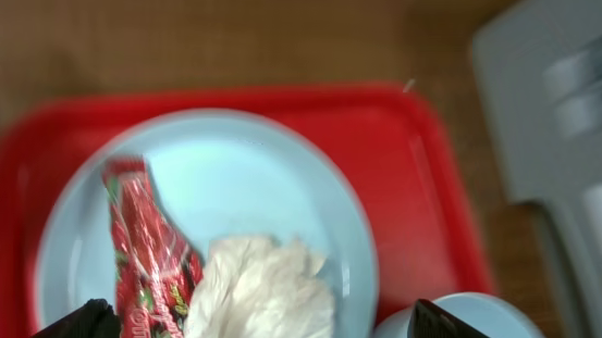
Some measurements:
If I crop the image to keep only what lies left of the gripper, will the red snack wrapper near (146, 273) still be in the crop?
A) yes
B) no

A

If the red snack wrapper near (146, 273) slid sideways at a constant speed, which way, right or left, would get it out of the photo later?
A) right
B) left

A

